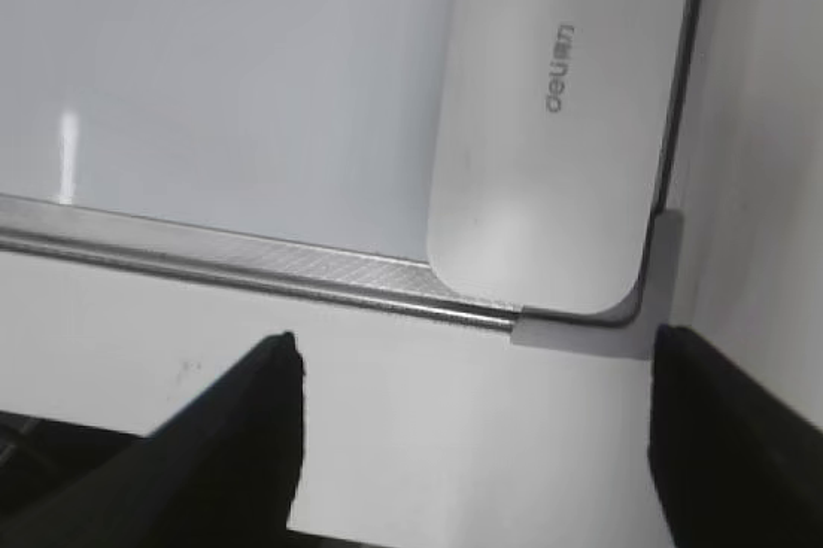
**From the tips of the fingers, how far is it to the eraser located at 552,106 in centimetres? A rough figure will do.**
10 centimetres

